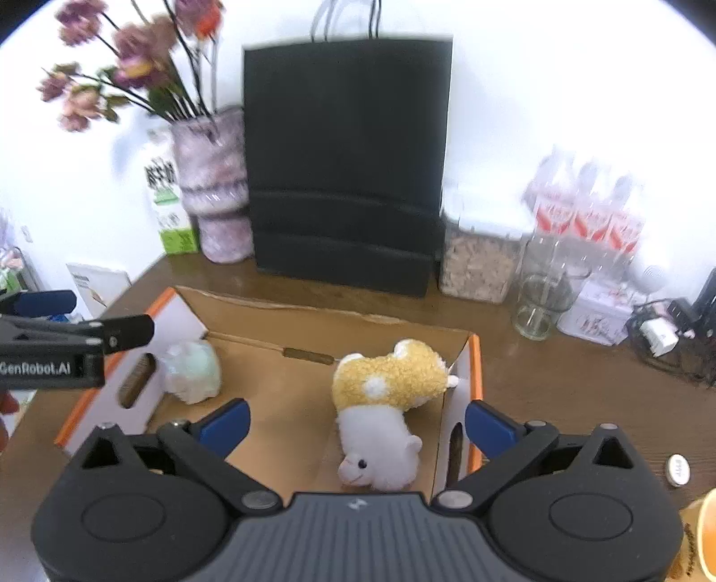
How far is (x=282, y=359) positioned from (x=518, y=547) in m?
0.340

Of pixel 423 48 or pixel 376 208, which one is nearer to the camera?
pixel 423 48

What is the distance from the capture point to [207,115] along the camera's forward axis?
346 millimetres

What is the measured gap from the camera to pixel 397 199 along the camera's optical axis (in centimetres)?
36.8

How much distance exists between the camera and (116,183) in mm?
596

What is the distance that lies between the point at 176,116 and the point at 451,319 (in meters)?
0.470

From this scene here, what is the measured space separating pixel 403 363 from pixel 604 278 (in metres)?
0.351

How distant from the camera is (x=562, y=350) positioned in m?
0.371

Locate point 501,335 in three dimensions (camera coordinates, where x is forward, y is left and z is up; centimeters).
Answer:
(39.2, -17.9, -1.5)

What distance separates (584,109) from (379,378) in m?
0.441

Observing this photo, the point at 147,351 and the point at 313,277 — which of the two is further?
the point at 313,277

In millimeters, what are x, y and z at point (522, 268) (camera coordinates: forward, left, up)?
(385, -209, 69)

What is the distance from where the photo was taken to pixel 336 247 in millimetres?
433

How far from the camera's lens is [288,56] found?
11.19 inches

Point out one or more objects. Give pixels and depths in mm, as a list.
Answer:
- plush hamster (385, 403): 264 mm

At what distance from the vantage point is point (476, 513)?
0.178 ft

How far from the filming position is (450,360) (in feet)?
1.035

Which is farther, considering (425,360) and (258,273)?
(258,273)
